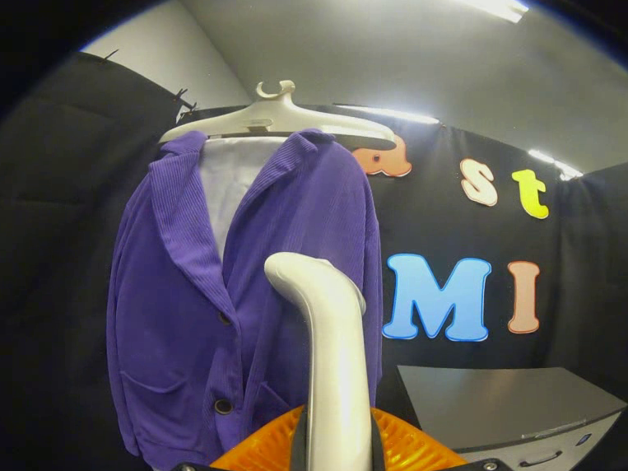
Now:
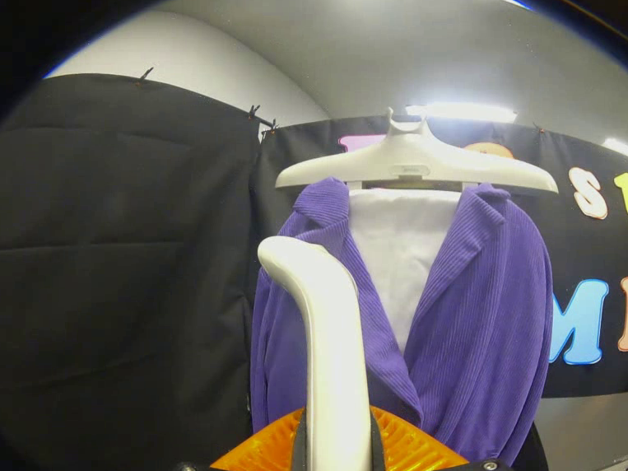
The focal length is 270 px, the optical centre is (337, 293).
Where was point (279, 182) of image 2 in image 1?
[162, 138]
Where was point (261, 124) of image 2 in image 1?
[182, 106]
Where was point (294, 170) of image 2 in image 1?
[175, 130]
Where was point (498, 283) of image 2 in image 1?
[307, 199]
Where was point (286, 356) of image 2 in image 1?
[131, 274]
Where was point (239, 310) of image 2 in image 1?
hidden
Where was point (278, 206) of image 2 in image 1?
hidden
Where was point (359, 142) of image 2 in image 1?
hidden
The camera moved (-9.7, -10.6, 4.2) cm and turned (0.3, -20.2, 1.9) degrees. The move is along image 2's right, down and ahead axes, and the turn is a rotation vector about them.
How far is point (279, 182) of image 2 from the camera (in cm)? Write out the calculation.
Same point in image 1: (162, 138)
Lens distortion: too large to triangulate
Depth ≈ 35.3 cm
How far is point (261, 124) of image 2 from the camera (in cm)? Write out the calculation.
Same point in image 1: (182, 106)
Lens distortion: too large to triangulate
Depth ≈ 100.3 cm
